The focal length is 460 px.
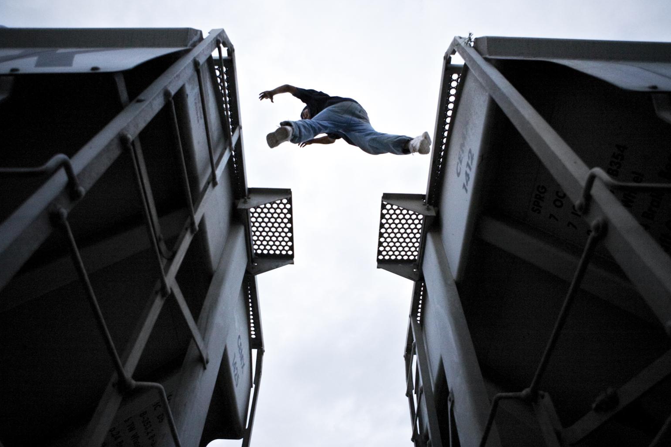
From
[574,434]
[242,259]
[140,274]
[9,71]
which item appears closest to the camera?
[574,434]

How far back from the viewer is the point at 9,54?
386 cm

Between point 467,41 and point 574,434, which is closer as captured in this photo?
point 574,434

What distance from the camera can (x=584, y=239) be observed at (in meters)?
3.80

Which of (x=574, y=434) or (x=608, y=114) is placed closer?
(x=574, y=434)

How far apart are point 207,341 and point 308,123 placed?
2.69 metres

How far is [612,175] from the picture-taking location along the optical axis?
344 cm

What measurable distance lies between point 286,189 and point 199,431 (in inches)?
119

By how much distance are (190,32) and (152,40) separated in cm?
34

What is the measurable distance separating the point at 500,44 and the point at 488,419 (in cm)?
305

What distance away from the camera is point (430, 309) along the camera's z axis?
5.93m

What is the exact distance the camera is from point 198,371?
414cm

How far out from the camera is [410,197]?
593 cm

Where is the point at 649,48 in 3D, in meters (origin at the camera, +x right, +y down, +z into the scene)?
(2.50, -1.39, 3.68)

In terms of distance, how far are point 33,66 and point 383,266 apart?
430cm

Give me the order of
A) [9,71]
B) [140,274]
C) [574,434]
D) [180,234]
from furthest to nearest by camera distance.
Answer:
[140,274] → [180,234] → [9,71] → [574,434]

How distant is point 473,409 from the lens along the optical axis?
3.72m

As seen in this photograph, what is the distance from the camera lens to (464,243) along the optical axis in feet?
15.1

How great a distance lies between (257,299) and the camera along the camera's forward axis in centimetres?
665

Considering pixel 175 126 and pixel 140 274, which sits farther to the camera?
pixel 140 274

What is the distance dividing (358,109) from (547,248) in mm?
3347

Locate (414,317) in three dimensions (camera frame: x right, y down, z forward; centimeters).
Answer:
(113, 135, 665)

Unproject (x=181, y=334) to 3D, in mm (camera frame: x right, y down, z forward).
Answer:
(-1784, 1285, 5327)
